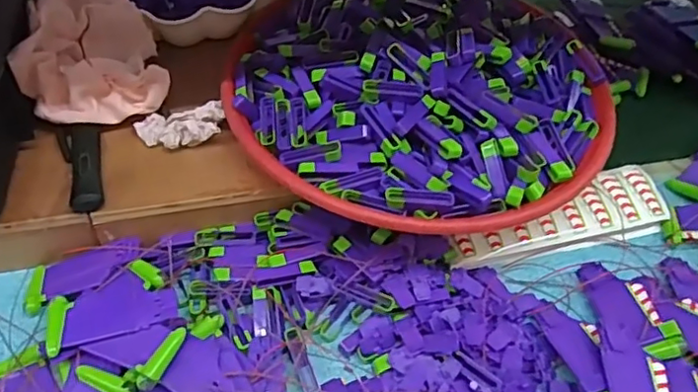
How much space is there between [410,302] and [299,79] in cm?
19.4

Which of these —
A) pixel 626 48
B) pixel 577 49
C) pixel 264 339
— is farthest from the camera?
pixel 626 48

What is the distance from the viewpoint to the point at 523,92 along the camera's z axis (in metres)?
0.474

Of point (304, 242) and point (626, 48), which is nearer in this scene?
point (304, 242)

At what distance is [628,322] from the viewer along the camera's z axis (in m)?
0.429

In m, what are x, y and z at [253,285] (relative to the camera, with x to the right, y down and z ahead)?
(-0.071, 0.065, 0.432)

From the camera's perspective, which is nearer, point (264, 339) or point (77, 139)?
point (264, 339)

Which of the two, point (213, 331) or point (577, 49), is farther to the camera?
point (577, 49)

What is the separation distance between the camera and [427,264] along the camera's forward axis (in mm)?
454

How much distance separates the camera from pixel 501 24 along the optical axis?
1.714ft

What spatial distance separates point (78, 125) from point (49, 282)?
4.86 inches

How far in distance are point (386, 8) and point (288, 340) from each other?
30.1 cm

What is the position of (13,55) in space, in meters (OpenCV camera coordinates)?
(-0.252, -0.105, 0.420)

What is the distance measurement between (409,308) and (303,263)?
84mm

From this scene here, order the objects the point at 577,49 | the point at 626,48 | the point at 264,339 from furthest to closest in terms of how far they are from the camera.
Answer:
1. the point at 626,48
2. the point at 577,49
3. the point at 264,339

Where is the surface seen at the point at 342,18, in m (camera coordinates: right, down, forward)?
(-0.007, -0.159, 0.515)

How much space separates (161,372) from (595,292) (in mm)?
319

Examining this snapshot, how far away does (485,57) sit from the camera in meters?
0.486

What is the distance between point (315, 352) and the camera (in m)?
0.424

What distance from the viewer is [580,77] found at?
494mm

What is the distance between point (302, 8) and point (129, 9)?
0.492 feet

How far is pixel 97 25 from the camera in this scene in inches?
19.00

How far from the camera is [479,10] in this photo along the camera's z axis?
514mm
